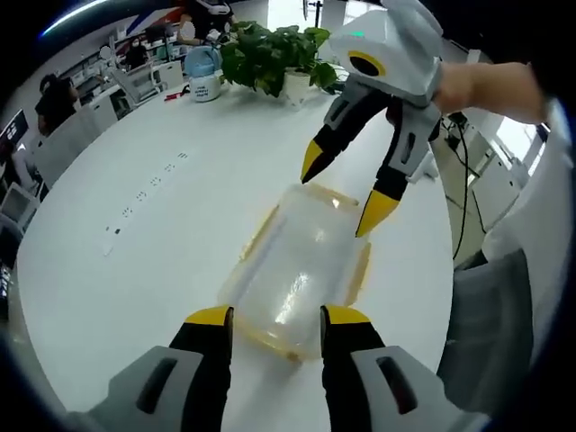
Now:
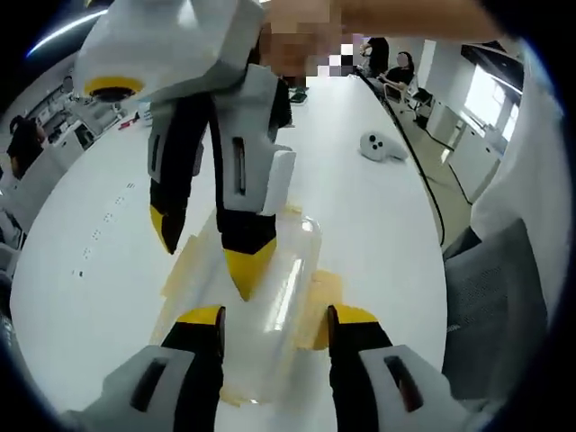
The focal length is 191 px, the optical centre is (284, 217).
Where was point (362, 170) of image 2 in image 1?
hidden
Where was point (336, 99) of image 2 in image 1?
hidden
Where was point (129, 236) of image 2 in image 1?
[180, 202]
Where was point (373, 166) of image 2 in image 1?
hidden
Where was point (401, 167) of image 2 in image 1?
[431, 184]
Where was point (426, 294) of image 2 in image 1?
[436, 297]
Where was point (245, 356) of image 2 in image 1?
[288, 324]
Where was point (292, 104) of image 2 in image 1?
hidden
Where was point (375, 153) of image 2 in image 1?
hidden
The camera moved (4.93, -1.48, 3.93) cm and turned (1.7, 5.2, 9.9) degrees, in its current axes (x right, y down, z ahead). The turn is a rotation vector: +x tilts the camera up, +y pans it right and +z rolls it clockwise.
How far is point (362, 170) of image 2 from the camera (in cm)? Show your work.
Match in image 1: hidden, so can't triangulate
Depth by eye ≈ 34.5 cm
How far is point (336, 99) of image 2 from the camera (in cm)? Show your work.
Match in image 1: hidden, so can't triangulate
Depth by eye ≈ 61.7 cm
